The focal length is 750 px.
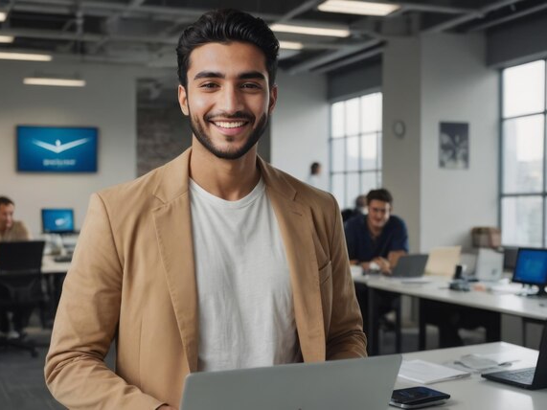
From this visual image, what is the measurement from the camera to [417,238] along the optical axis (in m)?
9.75

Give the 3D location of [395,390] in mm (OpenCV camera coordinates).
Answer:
(387, 589, 2386)

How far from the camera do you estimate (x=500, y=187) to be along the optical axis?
1014 cm

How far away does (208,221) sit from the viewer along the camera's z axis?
1625 mm

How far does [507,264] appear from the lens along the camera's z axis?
9505 millimetres

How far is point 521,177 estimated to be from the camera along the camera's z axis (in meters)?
9.81

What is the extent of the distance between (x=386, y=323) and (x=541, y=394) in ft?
15.2

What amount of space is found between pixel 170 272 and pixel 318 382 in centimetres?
39

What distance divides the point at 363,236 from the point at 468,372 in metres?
4.12

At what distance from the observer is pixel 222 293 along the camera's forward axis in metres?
1.58

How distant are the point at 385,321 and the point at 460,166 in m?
3.59

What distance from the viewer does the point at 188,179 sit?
5.36ft

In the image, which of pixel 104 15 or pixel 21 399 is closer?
pixel 21 399

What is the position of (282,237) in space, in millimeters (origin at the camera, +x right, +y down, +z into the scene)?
(19, 71, 1650)

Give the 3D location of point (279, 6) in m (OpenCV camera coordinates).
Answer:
(0.06, -2.24, 8.43)

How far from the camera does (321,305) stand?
1.65 m

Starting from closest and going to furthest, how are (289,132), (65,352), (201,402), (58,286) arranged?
(201,402)
(65,352)
(58,286)
(289,132)

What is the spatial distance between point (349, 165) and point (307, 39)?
16.1ft

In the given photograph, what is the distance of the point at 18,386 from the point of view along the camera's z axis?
5.70 metres

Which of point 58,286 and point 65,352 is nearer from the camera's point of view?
point 65,352

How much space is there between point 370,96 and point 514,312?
840 cm

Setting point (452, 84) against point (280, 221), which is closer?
point (280, 221)

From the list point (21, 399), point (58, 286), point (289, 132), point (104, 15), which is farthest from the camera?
point (289, 132)
